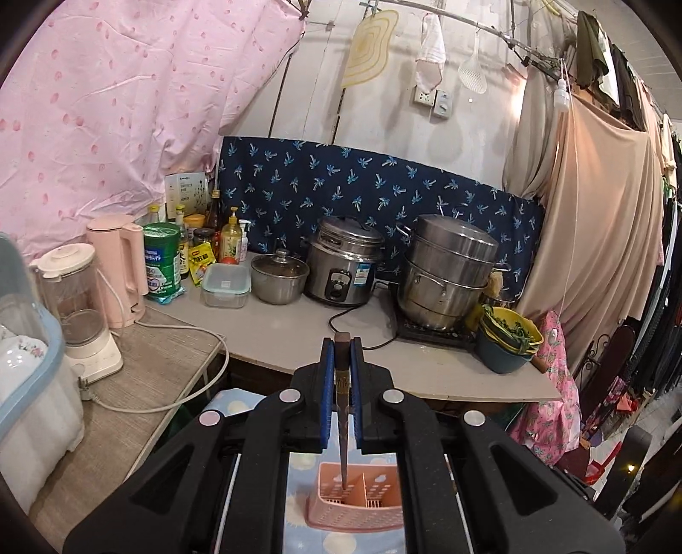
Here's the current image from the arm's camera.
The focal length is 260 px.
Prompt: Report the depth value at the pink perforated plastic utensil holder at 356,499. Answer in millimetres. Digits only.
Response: 270

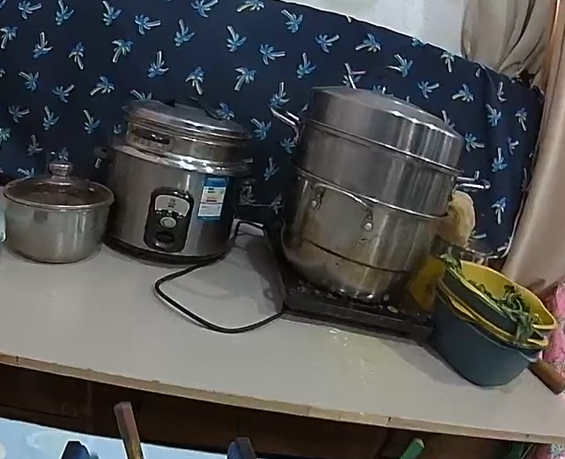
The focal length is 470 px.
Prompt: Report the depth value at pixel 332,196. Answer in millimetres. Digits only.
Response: 729

